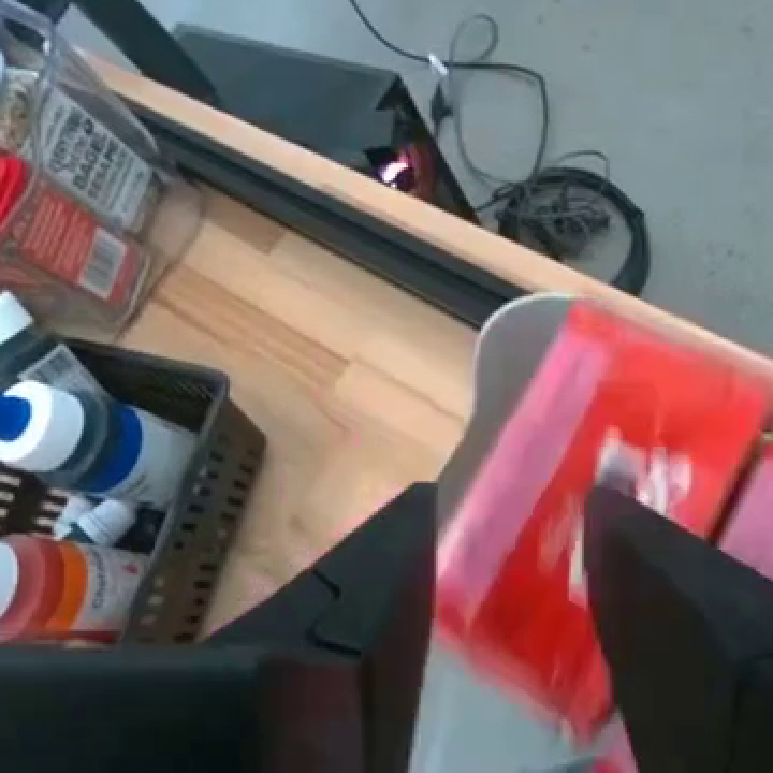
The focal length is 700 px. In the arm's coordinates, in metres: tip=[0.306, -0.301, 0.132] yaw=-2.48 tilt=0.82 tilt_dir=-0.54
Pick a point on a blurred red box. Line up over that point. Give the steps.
Blurred red box: at (533, 520)
Going straight down, the gripper lands at: (548, 525)
Error right in the picture ≈ -0.003 m
Error up in the picture ≈ 0.001 m
Picture right, in the arm's axes = (cos(yaw), sin(yaw)) = (cos(-2.48), sin(-2.48)) = (-0.789, -0.614)
Picture up, in the arm's axes = (-sin(yaw), cos(yaw)) = (0.614, -0.789)
Move = error right × picture right + error up × picture up = -0.003 × (-0.789, -0.614) + 0.001 × (0.614, -0.789) = (0.003, 0.001) m
New position = tip + move = (0.306, -0.301) + (0.003, 0.001) = (0.309, -0.300) m
Distance to move = √(0.003² + 0.001²) = 0.003 m
Lined up already (within 0.02 m)? 0.003 < 0.02, so yes
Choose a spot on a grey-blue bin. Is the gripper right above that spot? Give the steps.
Grey-blue bin: at (516, 353)
Going straight down, the gripper lands at: (548, 525)
Error right in the picture ≈ -0.020 m
Error up in the picture ≈ 0.060 m
Picture right, in the arm's axes = (cos(yaw), sin(yaw)) = (cos(-2.48), sin(-2.48)) = (-0.789, -0.614)
Picture up, in the arm's axes = (-sin(yaw), cos(yaw)) = (0.614, -0.789)
Move = error right × picture right + error up × picture up = -0.020 × (-0.789, -0.614) + 0.060 × (0.614, -0.789) = (0.053, -0.035) m
New position = tip + move = (0.306, -0.301) + (0.053, -0.035) = (0.359, -0.336) m
Distance to move = √(0.053² + (-0.035)²) = 0.064 m
Lined up (within 0.02 m)? 0.064 ≥ 0.02, so no
